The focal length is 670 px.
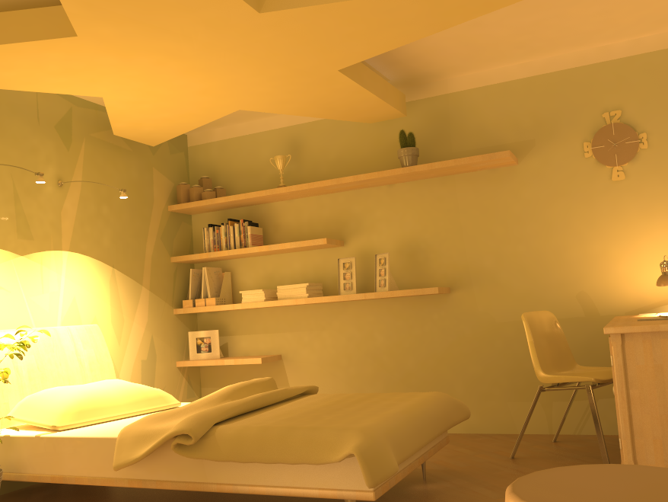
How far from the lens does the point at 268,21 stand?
2.99 m

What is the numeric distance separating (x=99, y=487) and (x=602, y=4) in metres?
3.77

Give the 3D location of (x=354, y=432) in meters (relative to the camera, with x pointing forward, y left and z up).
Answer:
(2.45, -0.07, -0.66)

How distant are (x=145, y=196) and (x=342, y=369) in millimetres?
1928

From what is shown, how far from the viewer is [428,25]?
316cm

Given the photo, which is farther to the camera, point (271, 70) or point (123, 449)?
point (271, 70)

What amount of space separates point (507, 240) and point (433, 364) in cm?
97

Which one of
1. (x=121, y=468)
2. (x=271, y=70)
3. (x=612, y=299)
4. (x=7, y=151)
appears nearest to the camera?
(x=121, y=468)

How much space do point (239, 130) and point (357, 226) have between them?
129cm

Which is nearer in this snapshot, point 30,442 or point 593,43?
point 30,442

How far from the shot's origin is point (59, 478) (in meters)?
3.04

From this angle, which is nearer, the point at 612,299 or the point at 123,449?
the point at 123,449

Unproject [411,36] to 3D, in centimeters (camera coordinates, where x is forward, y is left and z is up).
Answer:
(327, -37, 103)

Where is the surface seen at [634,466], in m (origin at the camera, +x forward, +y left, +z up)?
(1.19, -0.53, -0.38)

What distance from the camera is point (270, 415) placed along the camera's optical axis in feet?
9.75

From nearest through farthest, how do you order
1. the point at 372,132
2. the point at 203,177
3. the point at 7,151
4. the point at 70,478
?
the point at 70,478 < the point at 7,151 < the point at 372,132 < the point at 203,177

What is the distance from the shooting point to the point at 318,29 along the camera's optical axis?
3109 millimetres

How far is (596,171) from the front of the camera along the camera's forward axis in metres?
4.24

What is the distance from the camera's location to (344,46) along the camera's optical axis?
3.33 meters

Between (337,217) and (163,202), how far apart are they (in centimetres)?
136

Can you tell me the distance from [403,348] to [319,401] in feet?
4.76

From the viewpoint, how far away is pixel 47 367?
3808 mm

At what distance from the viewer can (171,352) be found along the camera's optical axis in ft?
16.6
